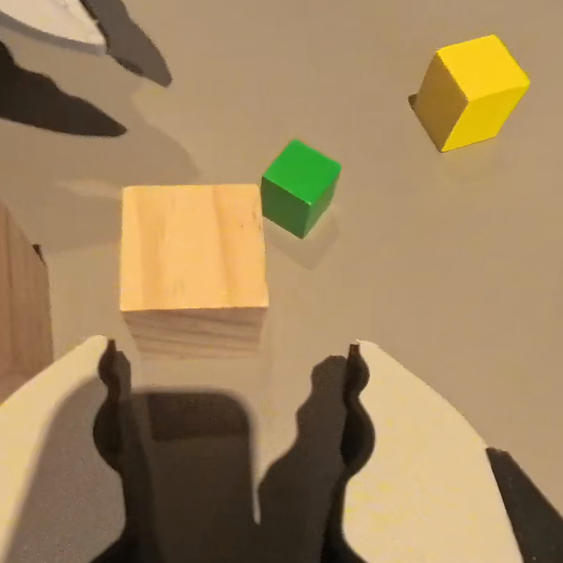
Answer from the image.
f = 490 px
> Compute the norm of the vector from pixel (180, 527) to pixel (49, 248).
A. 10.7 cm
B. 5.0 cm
A
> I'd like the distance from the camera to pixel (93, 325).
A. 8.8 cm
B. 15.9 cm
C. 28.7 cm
B
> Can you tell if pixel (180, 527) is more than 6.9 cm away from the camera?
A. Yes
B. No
A
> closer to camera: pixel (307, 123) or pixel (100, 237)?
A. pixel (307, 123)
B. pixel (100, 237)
B
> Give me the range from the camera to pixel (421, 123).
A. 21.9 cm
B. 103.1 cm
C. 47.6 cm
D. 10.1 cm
A
